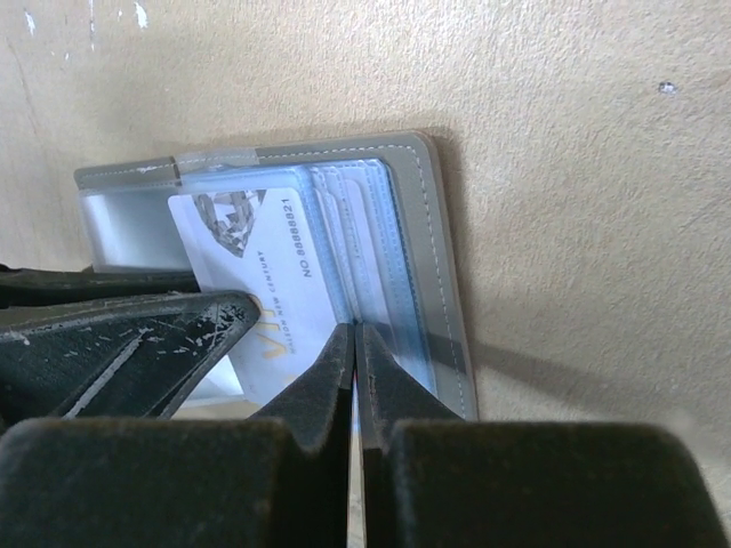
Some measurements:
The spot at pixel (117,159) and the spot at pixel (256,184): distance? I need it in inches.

4 in

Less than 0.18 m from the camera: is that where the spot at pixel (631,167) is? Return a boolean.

true

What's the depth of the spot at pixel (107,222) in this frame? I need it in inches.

7 in

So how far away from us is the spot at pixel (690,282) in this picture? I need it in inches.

4 in

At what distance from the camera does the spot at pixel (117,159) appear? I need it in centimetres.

20 cm

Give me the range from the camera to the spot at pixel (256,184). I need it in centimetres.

14 cm

